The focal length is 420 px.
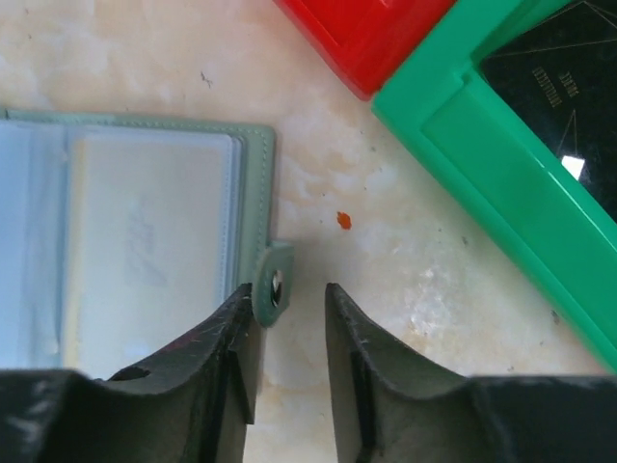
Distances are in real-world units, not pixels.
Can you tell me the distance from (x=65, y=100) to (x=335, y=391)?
14.4cm

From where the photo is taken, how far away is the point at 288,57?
155 mm

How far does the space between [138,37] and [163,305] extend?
0.102 m

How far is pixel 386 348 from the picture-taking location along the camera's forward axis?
8.7cm

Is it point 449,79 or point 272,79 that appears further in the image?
point 272,79

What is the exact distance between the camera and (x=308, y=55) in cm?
15.5

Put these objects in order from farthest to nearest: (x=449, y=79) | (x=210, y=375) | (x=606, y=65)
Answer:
(x=606, y=65), (x=449, y=79), (x=210, y=375)

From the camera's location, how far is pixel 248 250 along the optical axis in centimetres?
15.6

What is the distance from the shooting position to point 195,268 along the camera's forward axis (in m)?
0.158

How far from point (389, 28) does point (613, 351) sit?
111 millimetres

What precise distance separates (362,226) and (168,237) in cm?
7.4

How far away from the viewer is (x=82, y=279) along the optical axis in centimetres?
15.9

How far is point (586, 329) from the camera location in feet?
0.402

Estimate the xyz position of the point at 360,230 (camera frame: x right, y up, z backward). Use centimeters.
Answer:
(1.9, 0.0, -15.6)

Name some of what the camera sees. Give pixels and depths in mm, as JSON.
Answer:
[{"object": "pale cream card", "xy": [148, 241], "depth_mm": 158}, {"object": "black card", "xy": [605, 96], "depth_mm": 142}]

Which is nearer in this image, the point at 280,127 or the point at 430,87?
the point at 430,87

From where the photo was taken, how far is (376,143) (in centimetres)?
15.5

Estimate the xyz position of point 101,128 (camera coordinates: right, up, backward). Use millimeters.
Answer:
(-79, 39, -157)
